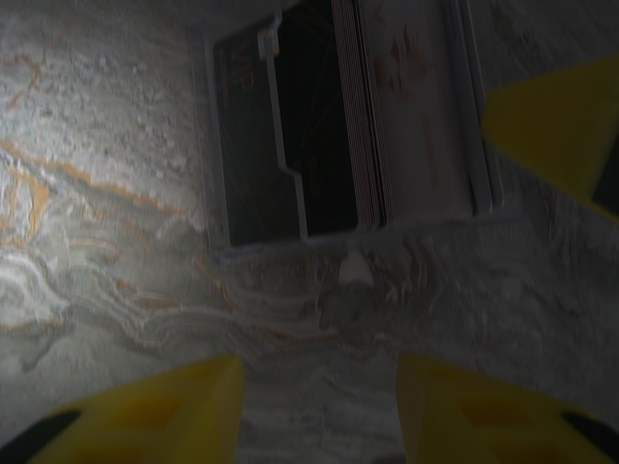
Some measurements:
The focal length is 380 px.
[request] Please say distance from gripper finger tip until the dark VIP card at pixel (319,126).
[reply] ~7.8 cm
